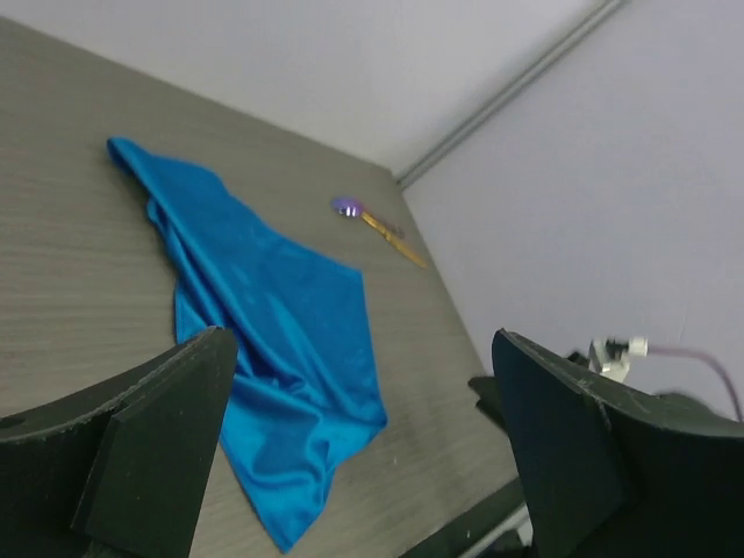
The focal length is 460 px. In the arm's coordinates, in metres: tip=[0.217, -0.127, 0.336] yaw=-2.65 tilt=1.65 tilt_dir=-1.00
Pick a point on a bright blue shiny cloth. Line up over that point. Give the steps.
Bright blue shiny cloth: pixel (306, 407)
Where the gripper would land: below the picture
Error right in the picture ≈ 0.179 m
Error up in the picture ≈ 0.178 m
Picture right, in the arm's axes = (cos(yaw), sin(yaw)) = (cos(-2.65), sin(-2.65)) = (-0.882, -0.472)
Picture up, in the arm's axes = (-sin(yaw), cos(yaw)) = (0.472, -0.882)
Move = error right × picture right + error up × picture up = 0.179 × (-0.882, -0.472) + 0.178 × (0.472, -0.882) = (-0.074, -0.241) m
New position = tip + move = (0.217, -0.127) + (-0.074, -0.241) = (0.143, -0.368) m
Distance to move = √((-0.074)² + (-0.241)²) = 0.252 m
Lined up before the move (within 0.02 m)? 0.252 ≥ 0.02, so no
